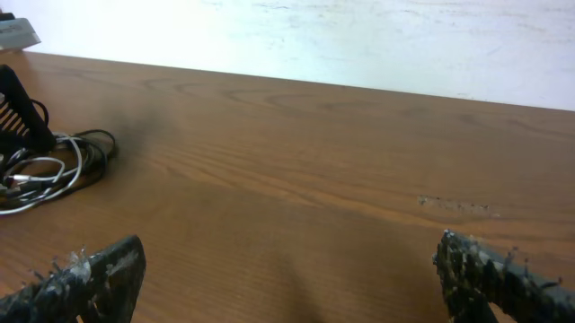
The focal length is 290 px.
tool tip to the black slotted housing @ <21, 135>:
0.294 meters
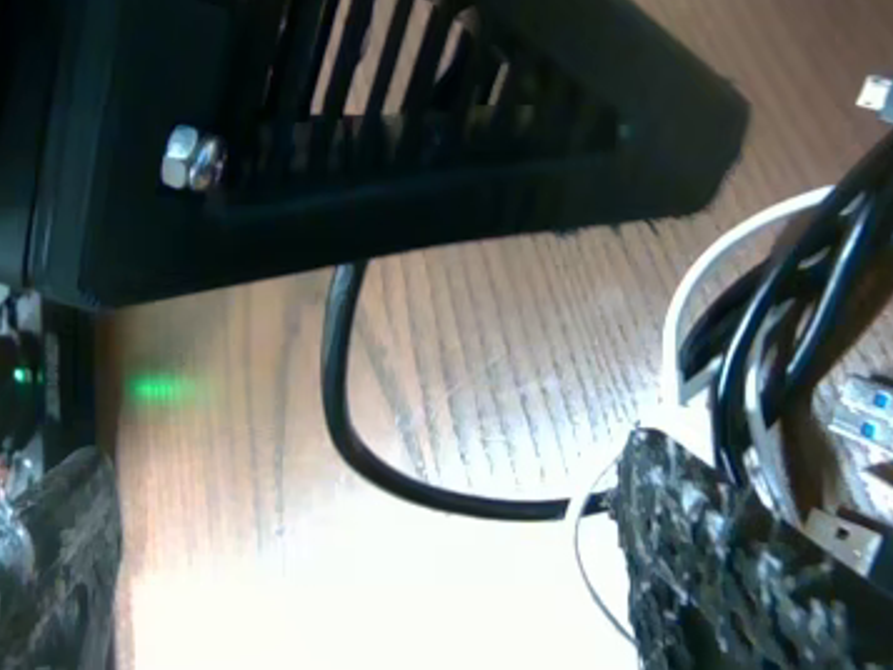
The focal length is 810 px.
tool tip to the black slotted housing @ <446, 98>:
0.051 meters
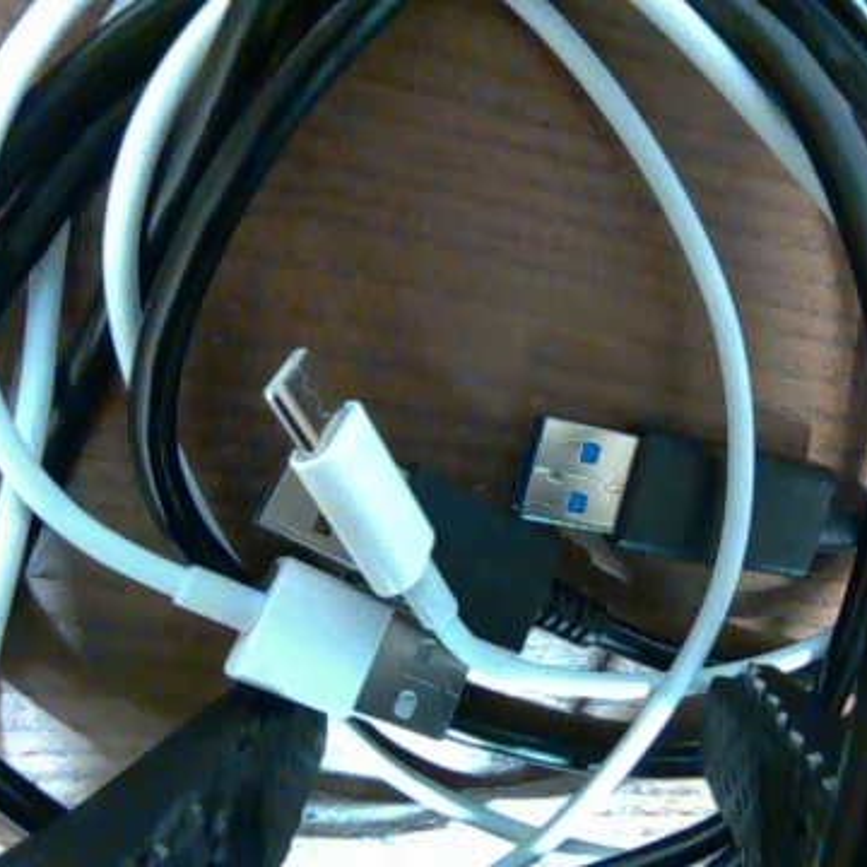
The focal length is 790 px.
tool tip to the black USB plug @ <624, 485>:
0.031 meters
